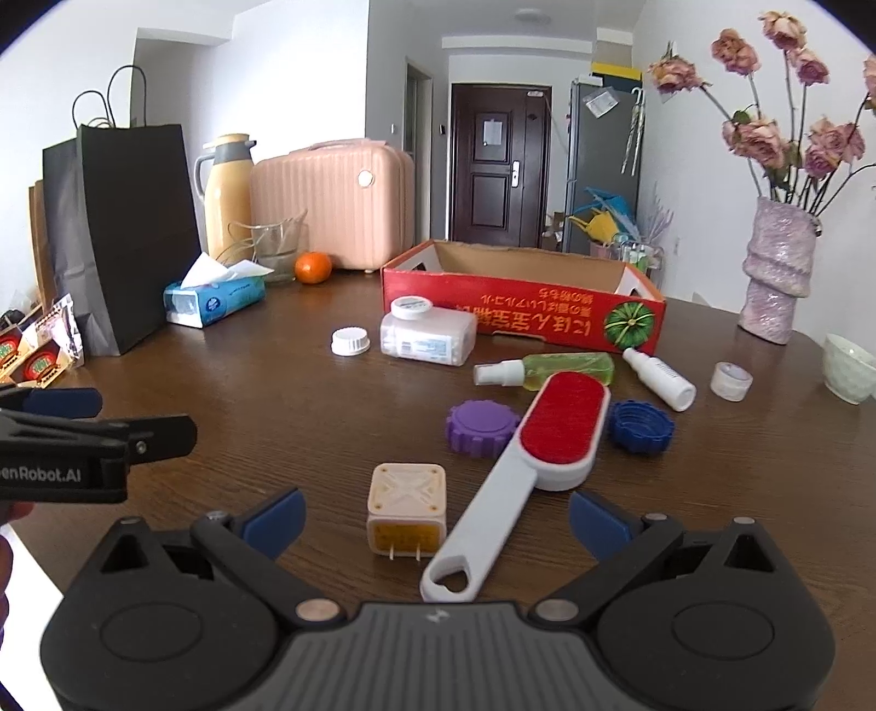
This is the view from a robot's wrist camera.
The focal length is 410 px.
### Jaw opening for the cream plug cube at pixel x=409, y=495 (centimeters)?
3.8 cm

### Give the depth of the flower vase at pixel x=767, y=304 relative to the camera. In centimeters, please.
51.1 cm

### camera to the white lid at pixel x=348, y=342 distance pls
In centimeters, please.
41.3 cm

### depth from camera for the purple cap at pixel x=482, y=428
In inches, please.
11.1 in

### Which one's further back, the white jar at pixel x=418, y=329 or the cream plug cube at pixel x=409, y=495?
the white jar

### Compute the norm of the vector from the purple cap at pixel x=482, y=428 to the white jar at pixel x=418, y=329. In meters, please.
0.142 m

